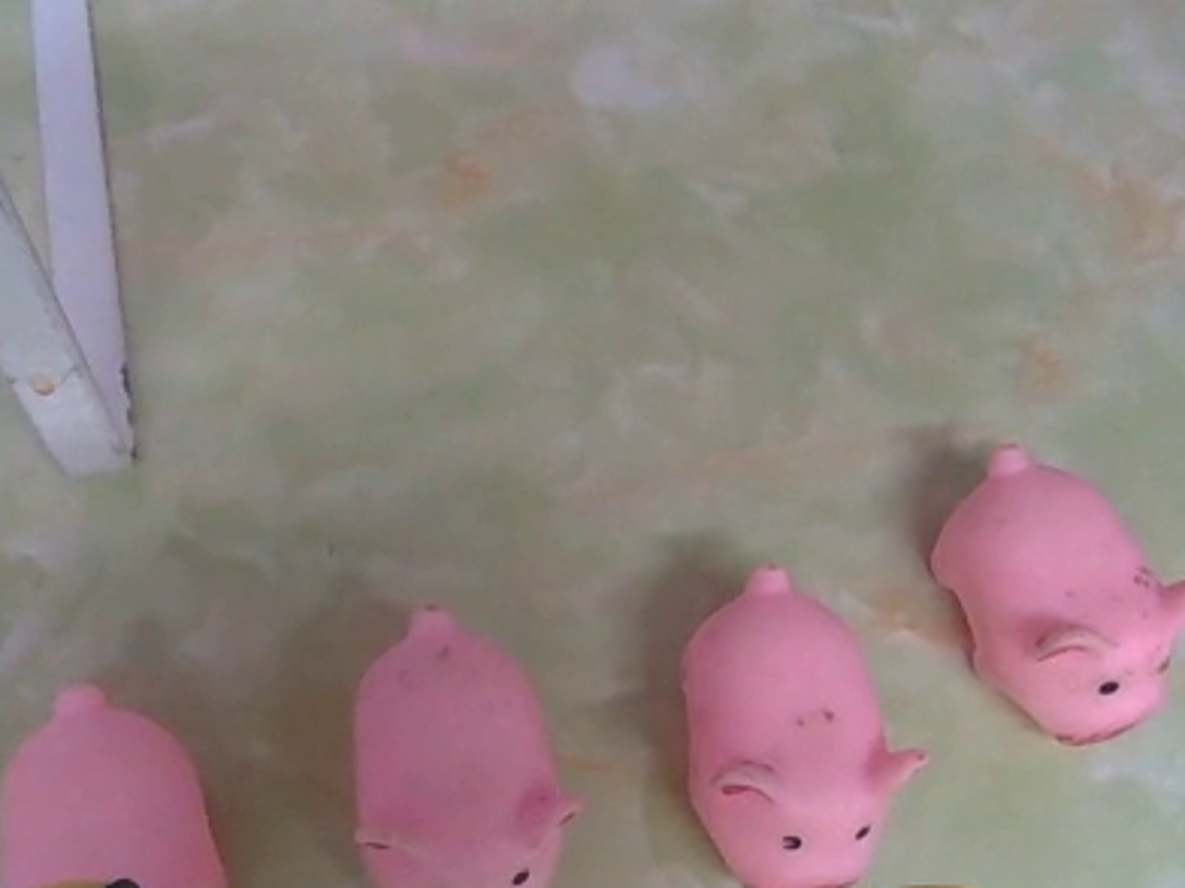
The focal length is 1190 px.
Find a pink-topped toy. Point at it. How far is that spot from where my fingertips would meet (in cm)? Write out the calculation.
Where the fingertips would meet: pixel (506, 868), depth: about 9.5 cm
Pink-topped toy: pixel (1074, 620), depth: about 19.0 cm
Ahead = object depth - fingertip depth = 19.0 - 9.5 = 9.5 cm
Right of the fingertips: about 9.2 cm
Down from the fingertips: about -1.0 cm
Straight-line distance = sqrt(ahead^2 + right^2 + down^2) = sqrt(9.5^2 + 9.2^2 + (-1.0)^2) = 13.3 cm
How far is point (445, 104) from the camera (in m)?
0.251
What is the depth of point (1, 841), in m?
0.168
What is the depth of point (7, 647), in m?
0.199
